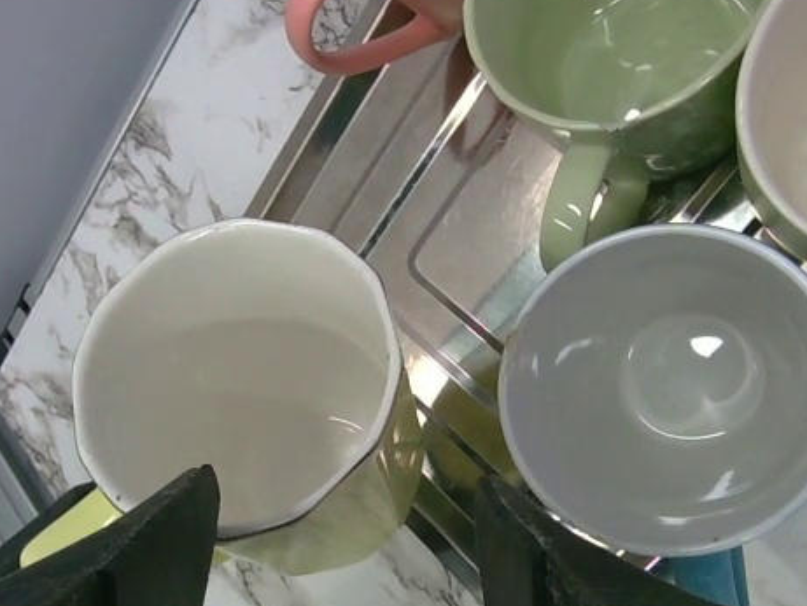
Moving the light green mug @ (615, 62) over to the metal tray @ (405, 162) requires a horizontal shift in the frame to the left.
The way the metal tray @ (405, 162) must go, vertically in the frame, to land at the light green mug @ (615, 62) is up.
